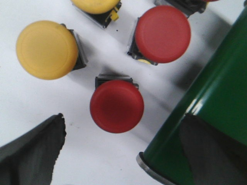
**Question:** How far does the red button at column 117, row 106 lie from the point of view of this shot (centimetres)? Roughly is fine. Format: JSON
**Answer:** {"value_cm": 13}

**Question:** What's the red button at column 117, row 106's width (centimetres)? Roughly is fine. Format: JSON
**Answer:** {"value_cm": 4}

